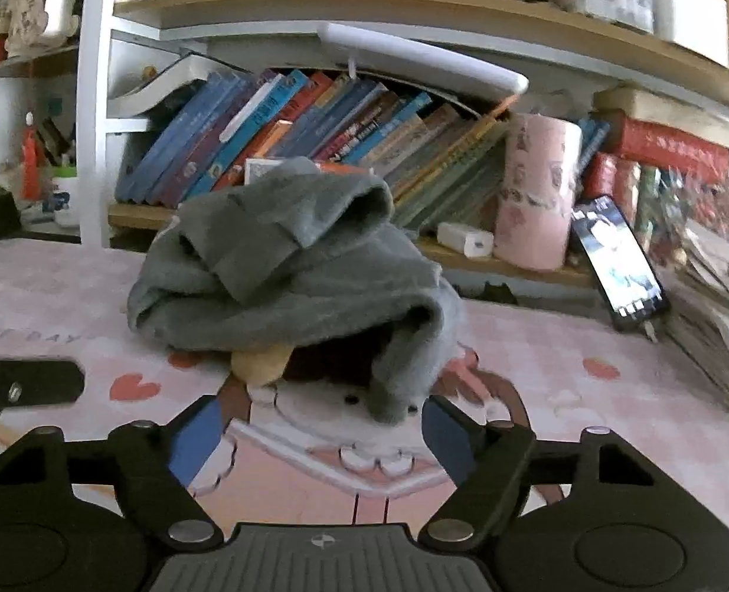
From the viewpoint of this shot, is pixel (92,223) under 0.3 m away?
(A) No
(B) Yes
A
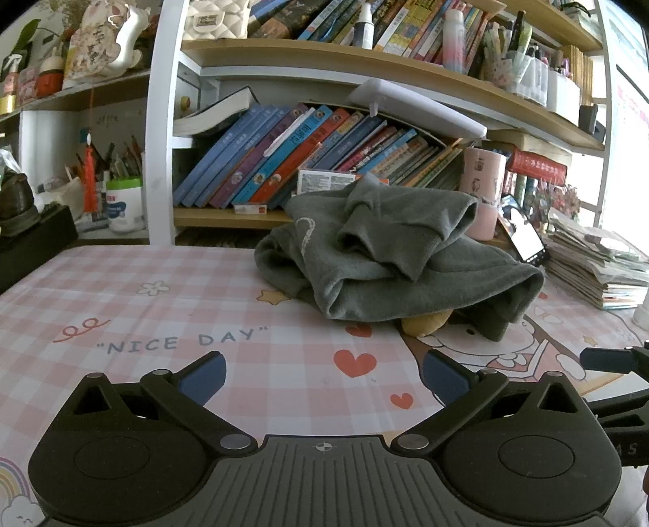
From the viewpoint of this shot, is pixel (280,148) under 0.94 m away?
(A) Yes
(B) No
A
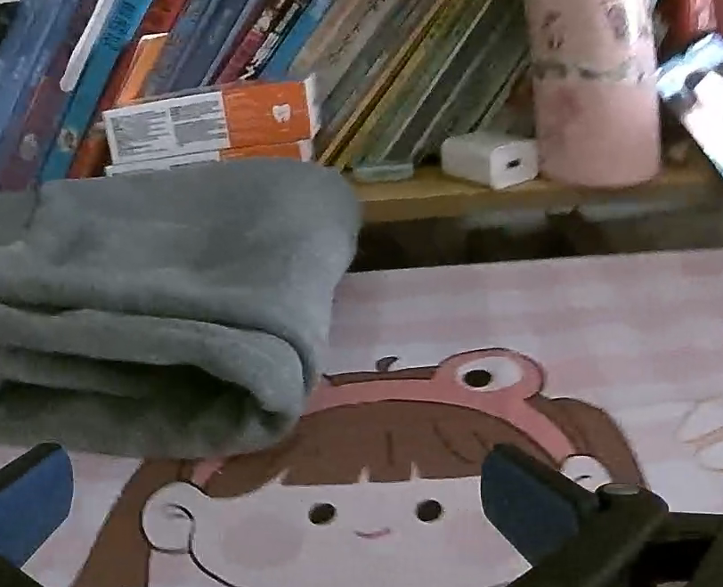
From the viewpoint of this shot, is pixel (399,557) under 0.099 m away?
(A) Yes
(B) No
B
